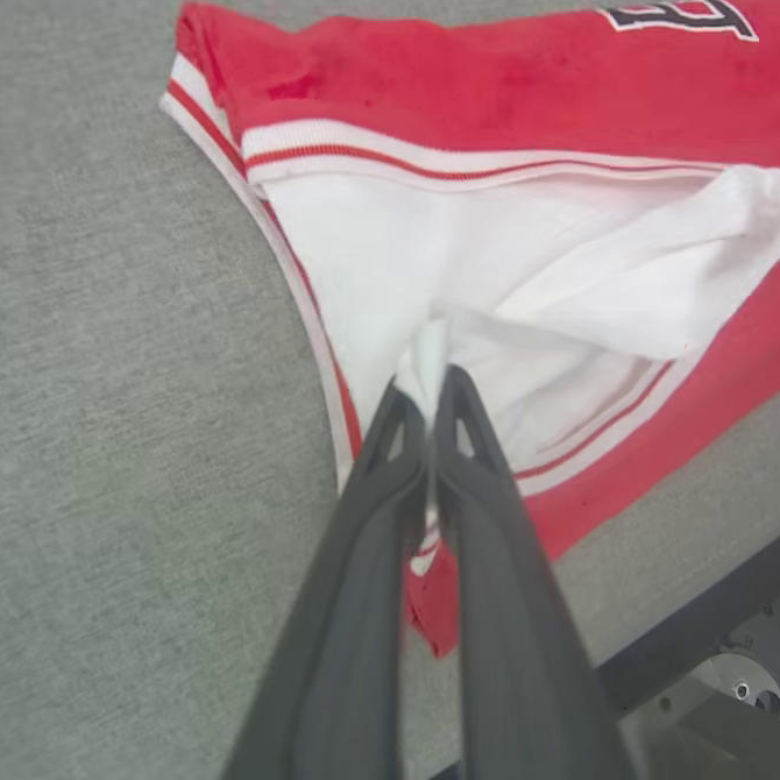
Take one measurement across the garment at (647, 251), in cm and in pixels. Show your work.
Real span ≈ 18.0 cm
Endpoints: (641, 5), (654, 483)
Span in the image = √((654 − 641)² + (483 − 5)²) = 478 px
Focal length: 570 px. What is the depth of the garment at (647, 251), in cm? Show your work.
Distance from the camera = focal length × real span ÷ span in the image = 570 × 18.0 ÷ 478 = 21.5 cm
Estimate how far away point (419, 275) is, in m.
0.165
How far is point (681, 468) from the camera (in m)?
0.206
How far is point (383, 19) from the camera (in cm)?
18.0
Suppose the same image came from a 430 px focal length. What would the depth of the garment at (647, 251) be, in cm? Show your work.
Distance from the camera = focal length × real span ÷ span in the image = 430 × 18.0 ÷ 478 = 16.2 cm
